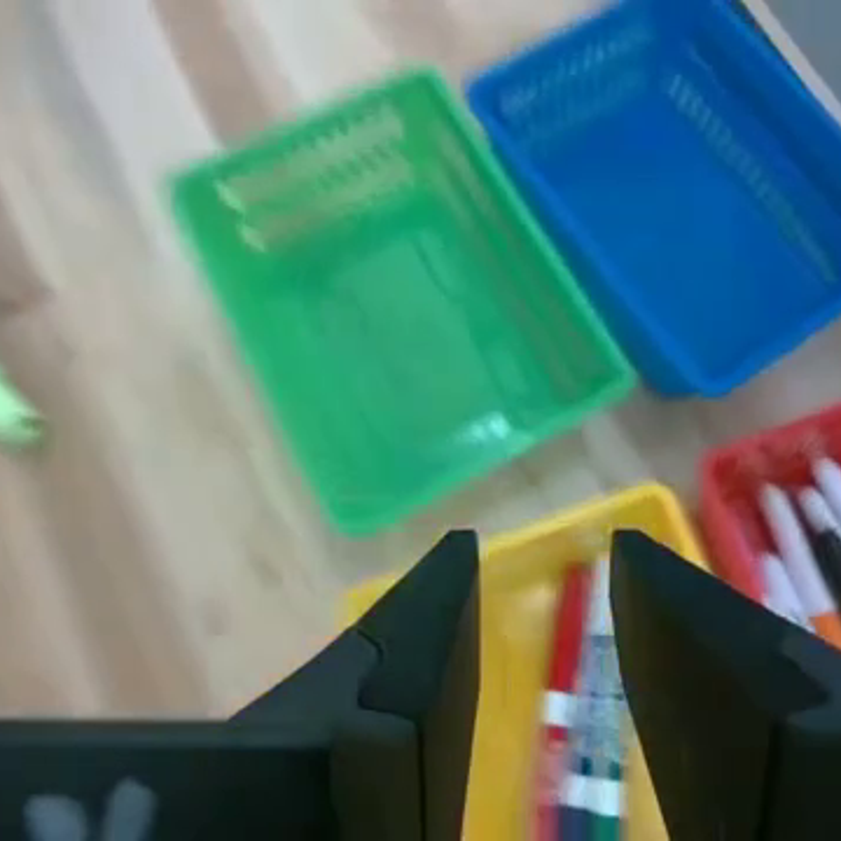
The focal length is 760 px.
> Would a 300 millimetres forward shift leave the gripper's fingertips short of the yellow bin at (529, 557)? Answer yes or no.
No.
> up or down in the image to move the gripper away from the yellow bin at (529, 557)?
Up.
